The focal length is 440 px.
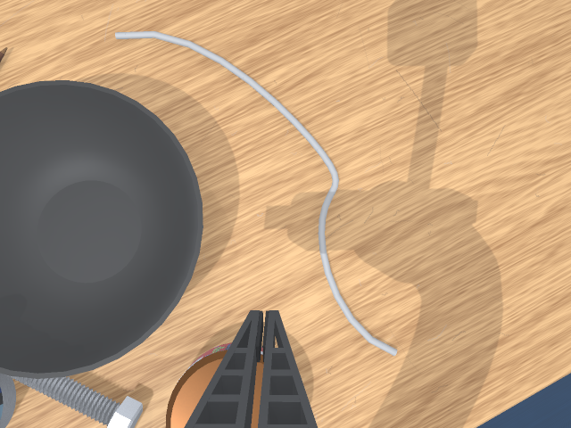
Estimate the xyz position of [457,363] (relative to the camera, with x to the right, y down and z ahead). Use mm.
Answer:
(123, 107, 311)

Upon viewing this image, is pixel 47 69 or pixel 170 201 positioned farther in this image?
pixel 47 69

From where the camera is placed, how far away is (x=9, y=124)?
0.281 meters

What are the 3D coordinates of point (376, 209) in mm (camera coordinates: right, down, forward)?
(67, -3, 323)

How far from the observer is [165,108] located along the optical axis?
32.6 centimetres

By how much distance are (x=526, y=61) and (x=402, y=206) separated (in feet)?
0.508

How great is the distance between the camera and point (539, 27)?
347 mm

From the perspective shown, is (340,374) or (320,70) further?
(320,70)

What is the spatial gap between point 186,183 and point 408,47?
204 millimetres

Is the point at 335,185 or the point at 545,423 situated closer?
the point at 335,185

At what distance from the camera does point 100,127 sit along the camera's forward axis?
11.65 inches

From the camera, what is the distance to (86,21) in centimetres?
33.3

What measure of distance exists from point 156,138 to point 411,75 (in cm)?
19.8

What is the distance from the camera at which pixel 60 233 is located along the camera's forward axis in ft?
1.010

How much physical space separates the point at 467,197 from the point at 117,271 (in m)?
0.261

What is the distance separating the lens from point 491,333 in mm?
315

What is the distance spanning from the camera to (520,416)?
92.3 centimetres
